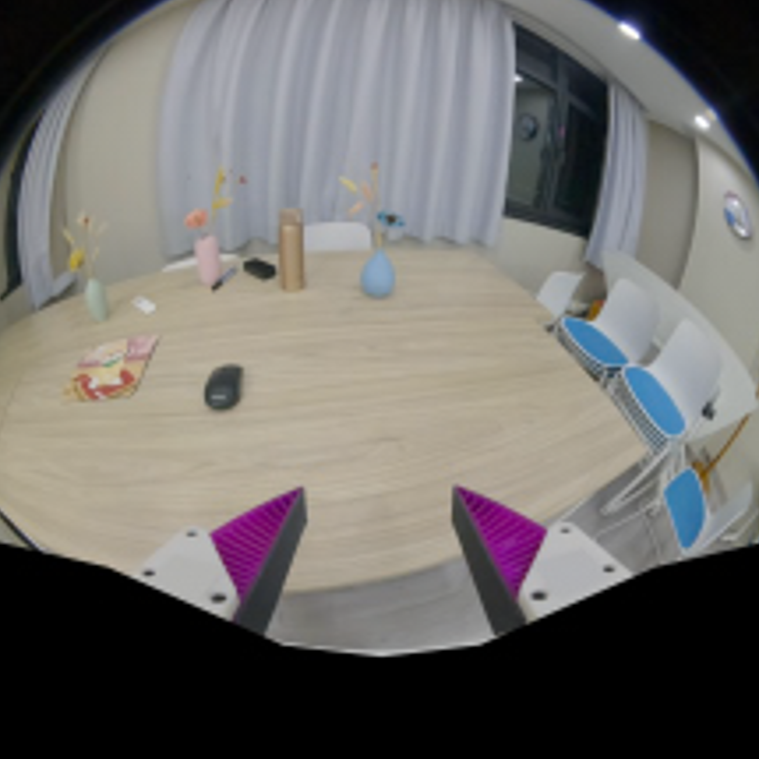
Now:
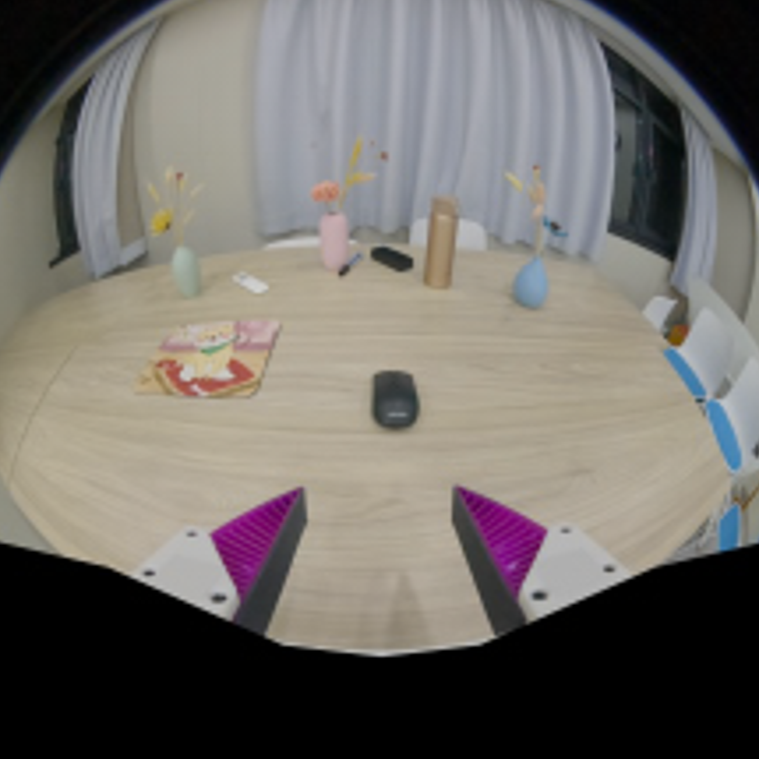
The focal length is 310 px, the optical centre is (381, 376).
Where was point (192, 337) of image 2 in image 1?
[98, 355]
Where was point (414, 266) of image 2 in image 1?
[276, 273]
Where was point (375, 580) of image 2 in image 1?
[193, 521]
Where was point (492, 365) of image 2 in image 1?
[318, 352]
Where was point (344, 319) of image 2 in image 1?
[205, 327]
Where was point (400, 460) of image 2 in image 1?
[220, 433]
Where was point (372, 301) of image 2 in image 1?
[231, 310]
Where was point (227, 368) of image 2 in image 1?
[119, 376]
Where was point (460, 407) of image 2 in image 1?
[277, 389]
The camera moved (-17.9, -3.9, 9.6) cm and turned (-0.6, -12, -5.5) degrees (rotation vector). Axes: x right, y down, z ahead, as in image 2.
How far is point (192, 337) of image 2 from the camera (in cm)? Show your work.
In image 1: (98, 355)
Lens distortion: too large to triangulate
Depth by eye ≈ 52.1 cm
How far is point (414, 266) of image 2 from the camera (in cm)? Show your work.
In image 1: (276, 273)
Lens distortion: too large to triangulate
Depth by eye ≈ 79.0 cm
